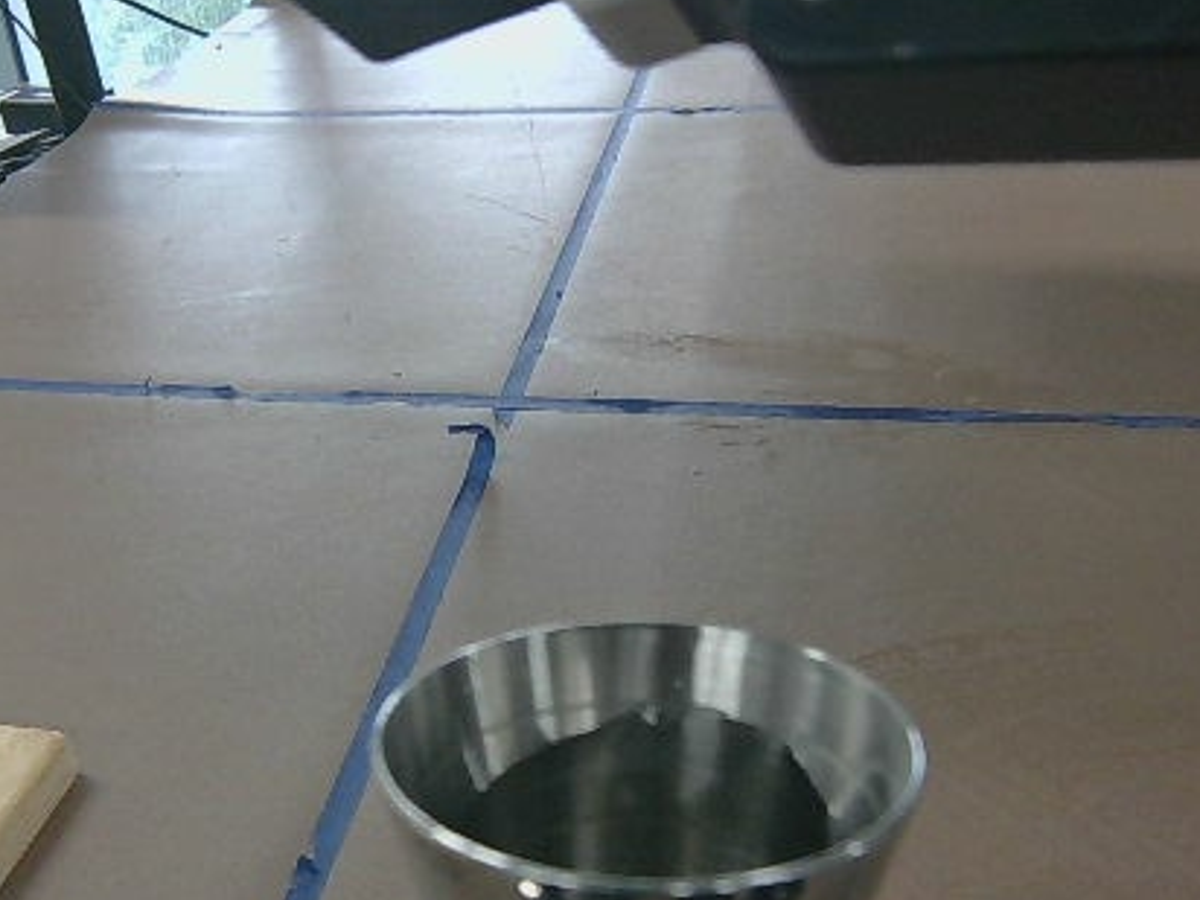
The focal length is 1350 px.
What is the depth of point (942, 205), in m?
0.76
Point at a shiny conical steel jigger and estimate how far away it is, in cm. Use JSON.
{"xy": [656, 814], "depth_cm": 16.0}
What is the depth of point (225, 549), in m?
0.53
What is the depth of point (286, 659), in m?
0.47
